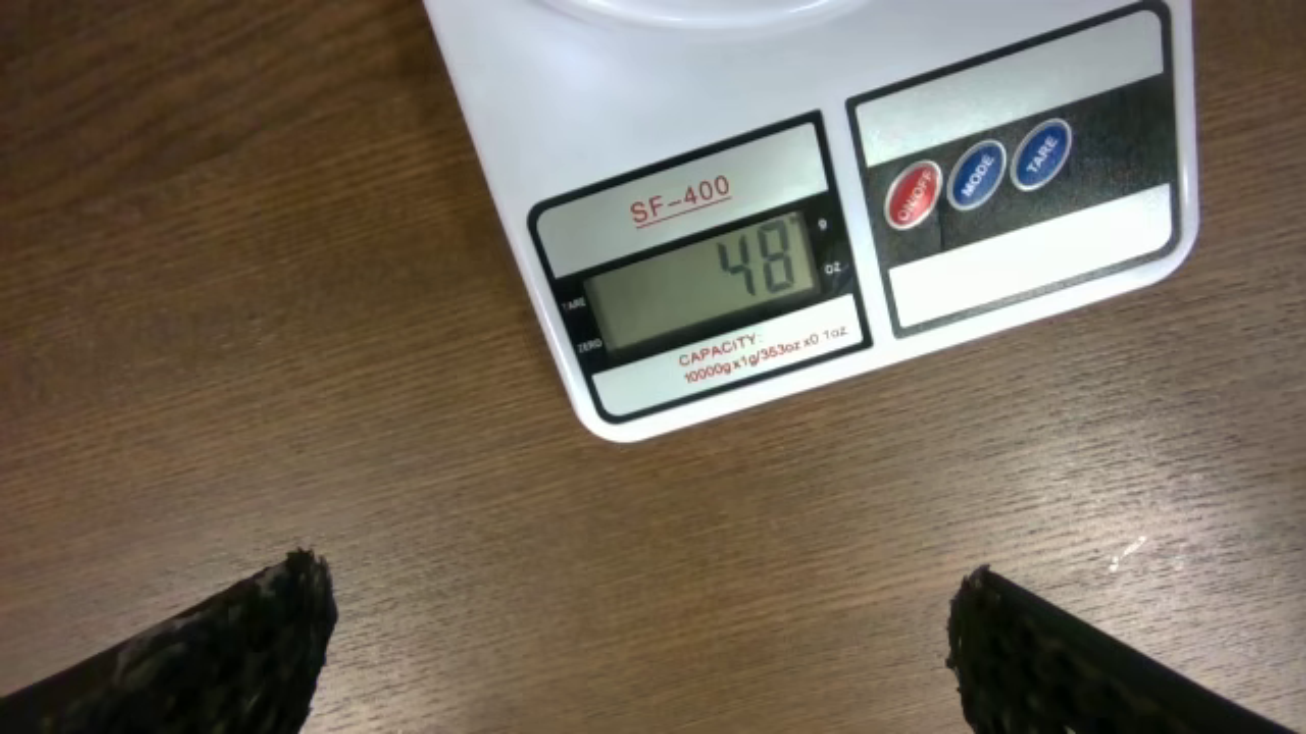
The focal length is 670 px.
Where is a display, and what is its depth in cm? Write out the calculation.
Position in the image: (745, 268)
Edges: (596, 316), (808, 249)
Span in pixels = √((808 − 596)² + (316 − 249)²) = 222 px
True span ≈ 5.1 cm
Distance = focal length × true span / span in pixels = 670 × 5.1 / 222 = 15.4 cm
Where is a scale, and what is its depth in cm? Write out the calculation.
Position in the image: (823, 184)
Edges: (503, 221), (1196, 221)
Span in pixels = 1196 − 503 = 693 px
True span ≈ 15.9 cm
Distance = focal length × true span / span in pixels = 670 × 15.9 / 693 = 15.4 cm
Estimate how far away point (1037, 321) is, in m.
0.173
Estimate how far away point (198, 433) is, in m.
0.185
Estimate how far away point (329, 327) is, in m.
0.178
